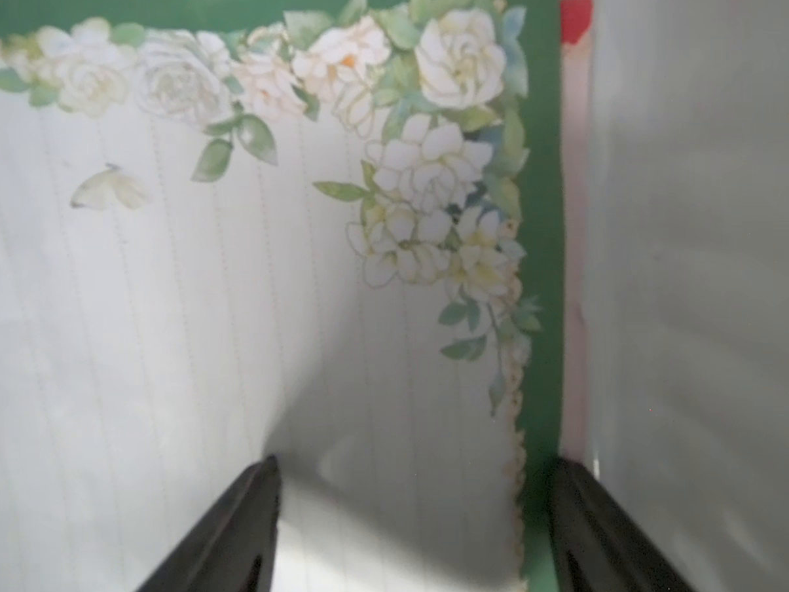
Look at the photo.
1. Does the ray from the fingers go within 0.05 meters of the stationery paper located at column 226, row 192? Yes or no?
No
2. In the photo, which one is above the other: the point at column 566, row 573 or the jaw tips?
The jaw tips
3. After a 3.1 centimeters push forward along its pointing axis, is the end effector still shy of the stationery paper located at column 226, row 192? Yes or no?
No
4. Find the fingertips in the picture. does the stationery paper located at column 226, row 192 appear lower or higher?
Higher
